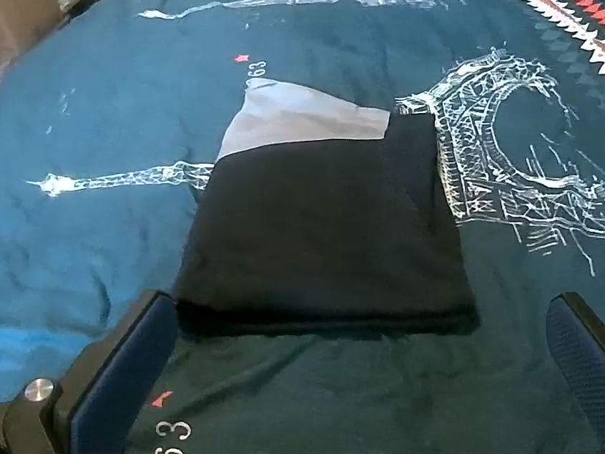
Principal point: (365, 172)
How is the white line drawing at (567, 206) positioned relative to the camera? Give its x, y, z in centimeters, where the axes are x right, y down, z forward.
[20.7, 3.4, 40.6]
